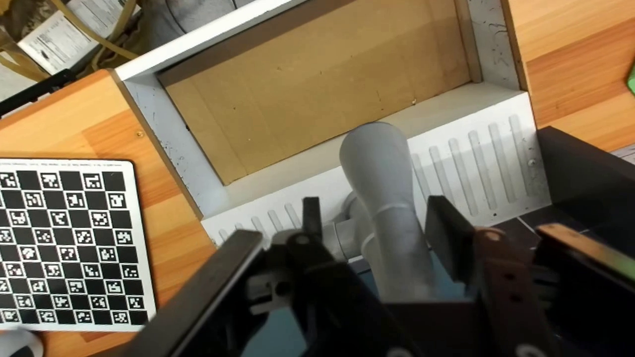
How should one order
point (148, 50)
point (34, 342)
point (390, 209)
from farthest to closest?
point (148, 50), point (34, 342), point (390, 209)

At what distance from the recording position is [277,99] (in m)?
0.430

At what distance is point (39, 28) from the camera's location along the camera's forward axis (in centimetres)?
59.6

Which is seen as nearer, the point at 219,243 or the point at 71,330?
the point at 219,243

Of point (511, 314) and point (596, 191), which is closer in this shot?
point (511, 314)

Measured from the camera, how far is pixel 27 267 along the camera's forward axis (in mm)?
398

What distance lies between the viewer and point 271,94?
1.404 ft

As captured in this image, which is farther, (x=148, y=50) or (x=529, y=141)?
(x=148, y=50)

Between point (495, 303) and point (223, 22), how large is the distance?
31.2 cm

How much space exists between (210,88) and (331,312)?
388 mm

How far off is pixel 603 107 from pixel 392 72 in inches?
7.89

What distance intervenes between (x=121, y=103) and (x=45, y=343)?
0.331m

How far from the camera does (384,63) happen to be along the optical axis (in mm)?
414

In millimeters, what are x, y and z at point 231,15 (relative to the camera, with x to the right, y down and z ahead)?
(-74, -143, 317)

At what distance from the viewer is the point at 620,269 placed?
0.346 feet

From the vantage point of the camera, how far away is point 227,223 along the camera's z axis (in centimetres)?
38.5

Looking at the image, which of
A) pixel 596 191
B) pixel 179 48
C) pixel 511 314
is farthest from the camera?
pixel 179 48

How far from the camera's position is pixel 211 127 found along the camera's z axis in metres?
0.445

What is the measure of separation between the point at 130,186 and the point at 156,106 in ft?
0.291

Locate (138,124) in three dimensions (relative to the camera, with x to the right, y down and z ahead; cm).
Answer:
(-16.9, -5.2, 34.6)

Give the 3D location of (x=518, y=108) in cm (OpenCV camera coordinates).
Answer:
(18.1, -6.4, 32.8)

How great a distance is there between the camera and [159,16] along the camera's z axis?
82.8cm

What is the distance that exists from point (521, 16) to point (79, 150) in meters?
0.413
